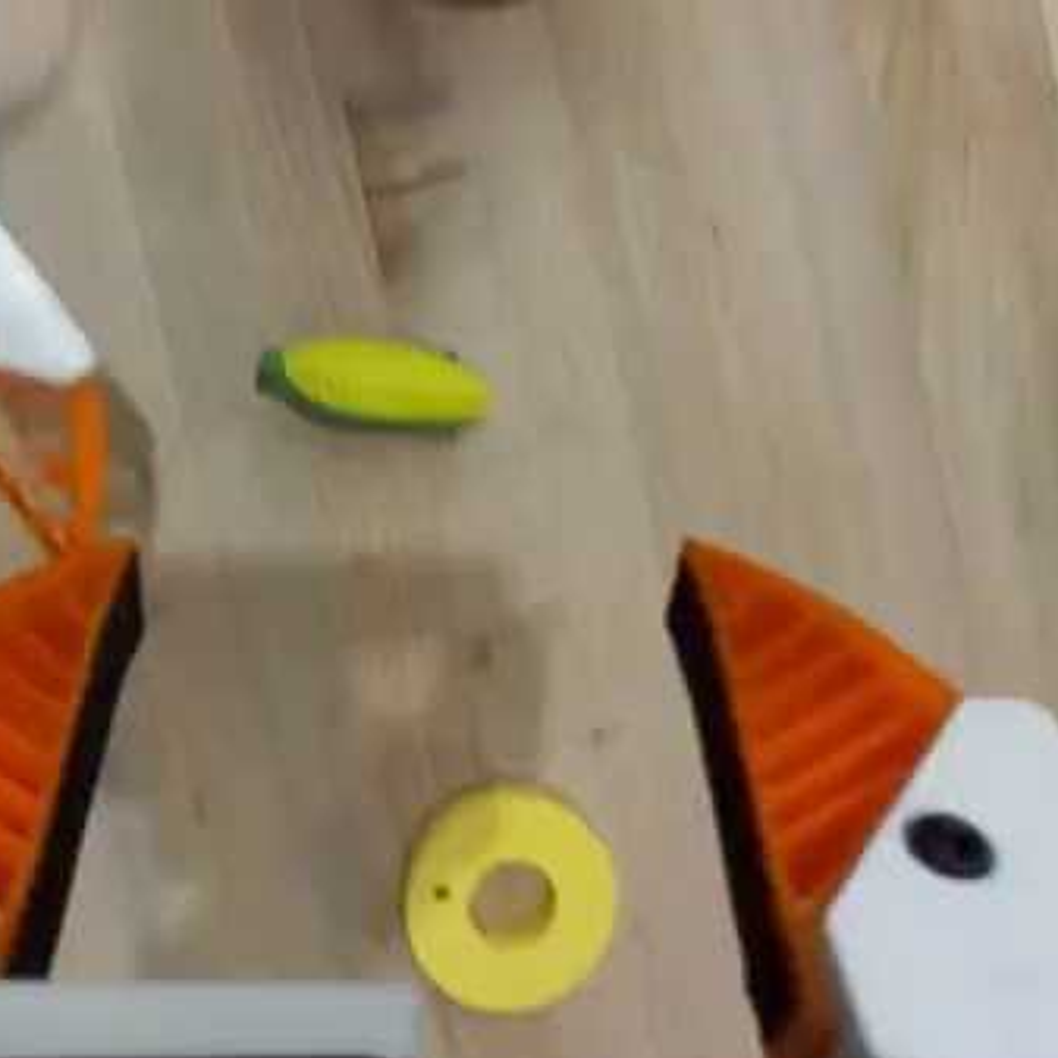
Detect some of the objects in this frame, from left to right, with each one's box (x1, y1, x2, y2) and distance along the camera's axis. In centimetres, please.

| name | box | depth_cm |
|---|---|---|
| yellow toy corn | [257, 336, 490, 430] | 44.0 |
| yellow ring | [405, 785, 618, 1014] | 46.9 |

